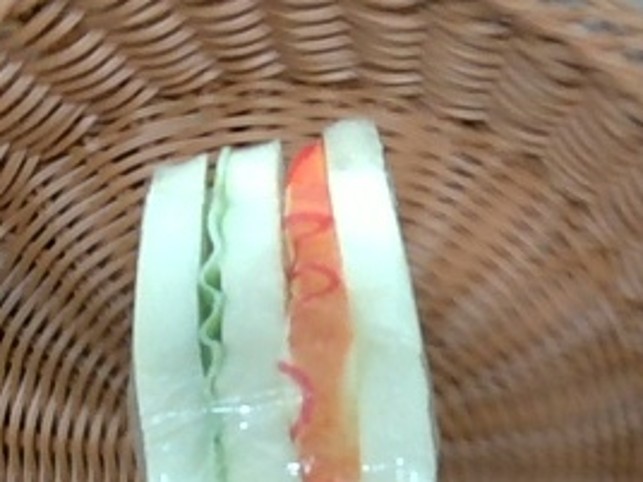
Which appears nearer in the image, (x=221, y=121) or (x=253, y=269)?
(x=253, y=269)

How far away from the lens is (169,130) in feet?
0.869

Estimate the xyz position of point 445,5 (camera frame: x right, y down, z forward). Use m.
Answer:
(0.029, -0.054, 0.224)

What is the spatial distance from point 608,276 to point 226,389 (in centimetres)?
14.7

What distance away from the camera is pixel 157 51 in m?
0.247

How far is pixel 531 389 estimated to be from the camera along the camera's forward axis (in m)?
0.260

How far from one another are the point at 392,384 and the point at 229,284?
0.032 m

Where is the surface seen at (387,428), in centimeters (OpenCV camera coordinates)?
(1.1, 3.0, 14.5)

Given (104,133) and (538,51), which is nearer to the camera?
(538,51)

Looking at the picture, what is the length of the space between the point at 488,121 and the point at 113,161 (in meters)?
0.104

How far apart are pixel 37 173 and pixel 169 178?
0.362 feet

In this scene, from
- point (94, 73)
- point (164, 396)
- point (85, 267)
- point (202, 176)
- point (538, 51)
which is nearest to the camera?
point (164, 396)

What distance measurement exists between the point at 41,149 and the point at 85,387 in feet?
0.225

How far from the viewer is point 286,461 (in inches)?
5.61

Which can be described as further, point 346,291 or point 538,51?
point 538,51

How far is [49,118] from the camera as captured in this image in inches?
10.14

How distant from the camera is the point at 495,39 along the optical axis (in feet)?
0.749

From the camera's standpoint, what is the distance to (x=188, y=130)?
26.4 centimetres

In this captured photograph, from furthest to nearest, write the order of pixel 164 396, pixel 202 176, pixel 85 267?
pixel 85 267, pixel 202 176, pixel 164 396

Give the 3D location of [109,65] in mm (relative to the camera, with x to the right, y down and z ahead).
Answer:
(-54, -44, 249)

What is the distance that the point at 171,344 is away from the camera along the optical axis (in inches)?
6.05

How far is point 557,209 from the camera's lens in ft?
0.849

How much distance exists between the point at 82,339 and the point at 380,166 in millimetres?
134
